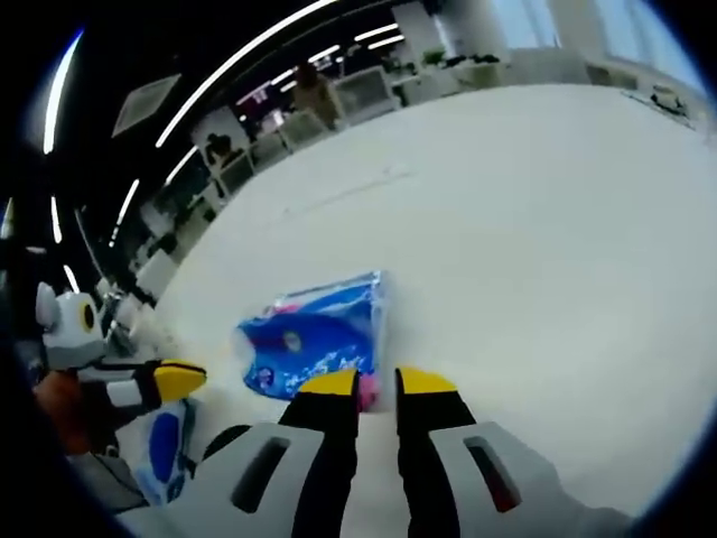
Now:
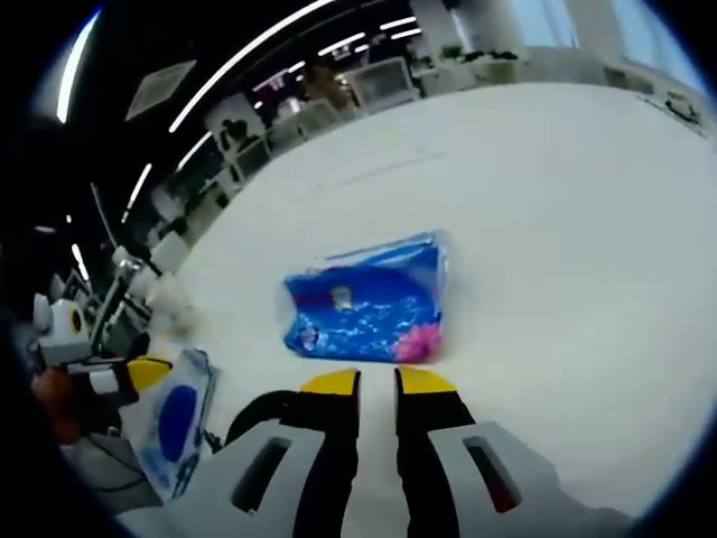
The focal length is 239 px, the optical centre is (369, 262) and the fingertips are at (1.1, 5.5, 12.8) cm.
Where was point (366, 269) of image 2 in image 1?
[310, 316]
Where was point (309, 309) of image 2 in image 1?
[265, 351]
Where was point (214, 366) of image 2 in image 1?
[193, 397]
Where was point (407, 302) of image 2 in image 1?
[349, 349]
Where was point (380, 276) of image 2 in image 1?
[323, 323]
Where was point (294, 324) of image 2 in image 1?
[252, 365]
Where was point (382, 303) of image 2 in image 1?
[328, 349]
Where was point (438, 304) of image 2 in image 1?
[375, 355]
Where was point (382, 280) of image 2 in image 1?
[326, 328]
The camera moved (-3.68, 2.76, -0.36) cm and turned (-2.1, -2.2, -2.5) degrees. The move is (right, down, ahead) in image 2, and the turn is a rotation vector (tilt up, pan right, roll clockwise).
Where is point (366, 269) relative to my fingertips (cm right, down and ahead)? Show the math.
In image 1: (310, 316)
Lens distortion: small
Without the rotation = (310, 316) rotated by (2.1, 2.2, 2.5) degrees = (318, 304)
Parallax in x = 318 - 366 = -48 px
Pixels from centre = 318 - 369 = -51 px
Depth = (focal length * move right - pixels from centre * move ahead) / parallax = (239 * (-3.68) - (-51) * (-0.36)) / (-48) = (-879.52 - 18.36) / (-48) = -897.88 / (-48) = 18.7 cm
Right of the camera = (x - centre x) * depth / focal length = (366 - 369) * 18.7 / 239 = -0.2 cm
Down from the camera = (y - centre y) * depth / focal length = (269 - 262) * 18.7 / 239 = 0.5 cm
From the fingertips = (right, down, depth) - fingertips = (-0.2, 0.5, 18.7) - (1.1, 5.5, 12.8) = (-1.3, -5.0, 5.9) cm
Would the fingertips close on that exact spot? no
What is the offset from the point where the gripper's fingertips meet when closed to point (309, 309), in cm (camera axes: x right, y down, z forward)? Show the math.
In image 1: (265, 351)
Lens distortion: too large to triangulate
Estimated depth ≈ 19.5 cm
Right of the camera ≈ -5.1 cm
Down from the camera ≈ 4.0 cm
From the fingertips = (right, down, depth) - fingertips = (-5.1, 4.0, 19.5) - (1.1, 5.5, 12.8) = (-6.2, -1.5, 6.7) cm
Would the fingertips close on that exact spot? no
